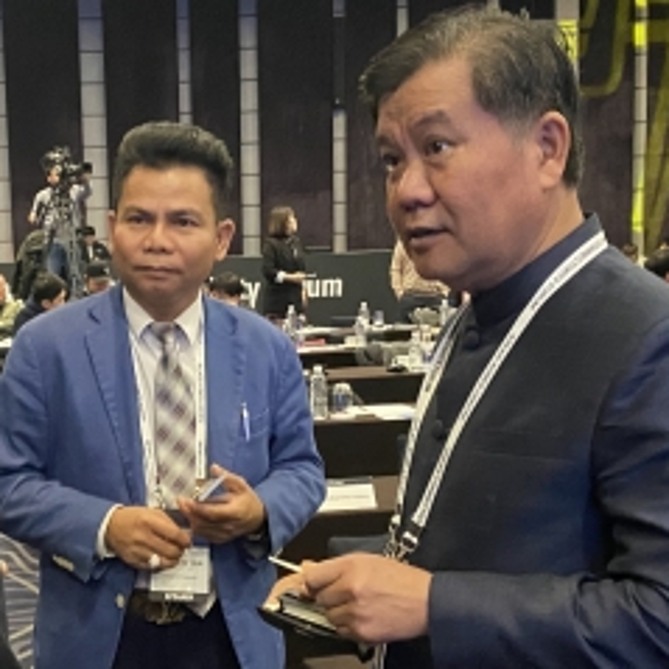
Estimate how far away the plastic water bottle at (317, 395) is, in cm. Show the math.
Endpoints: (318, 365), (318, 419)
Actual span ~ 21.5 cm
Span in pixels = 419 - 365 = 54 px
Focal length ~ 1240 px
Depth = focal length * actual span / span in pixels = 1240 * 21.5 / 54 = 493.7 cm
